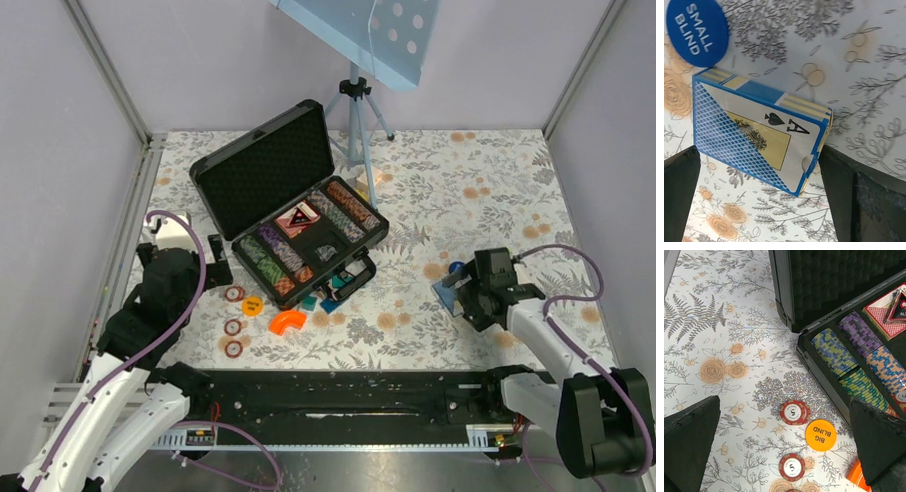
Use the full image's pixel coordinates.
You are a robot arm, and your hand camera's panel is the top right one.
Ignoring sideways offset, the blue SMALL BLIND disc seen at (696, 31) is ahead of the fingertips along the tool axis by 2.2 in.
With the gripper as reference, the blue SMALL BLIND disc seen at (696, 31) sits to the left.
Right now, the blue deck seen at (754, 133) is 0.7 in from the gripper tips.
